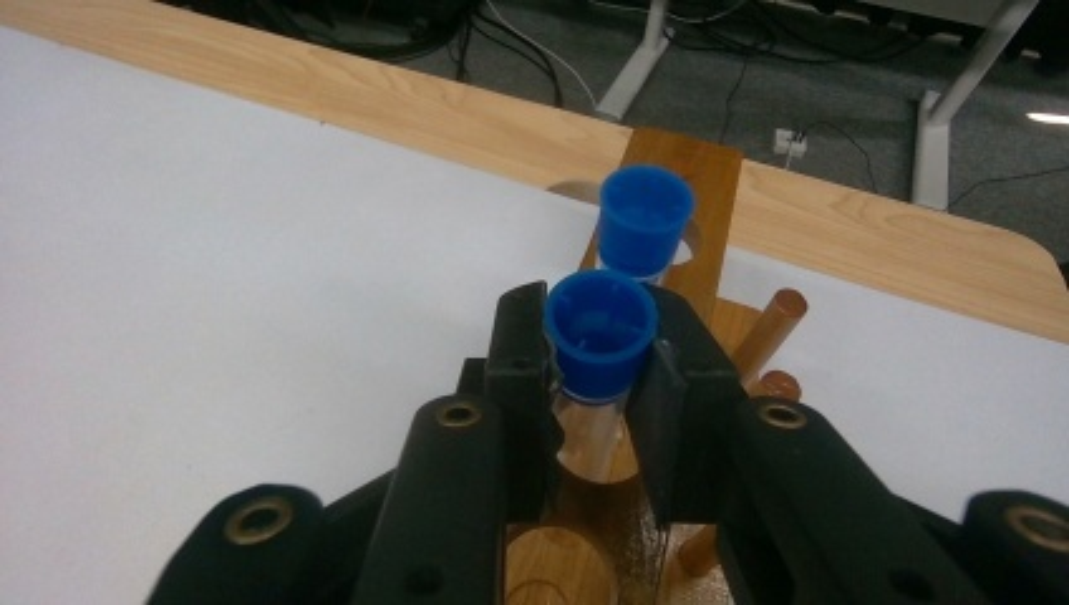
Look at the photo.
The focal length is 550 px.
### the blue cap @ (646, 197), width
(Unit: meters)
The blue cap @ (646, 197): about 0.012 meters.

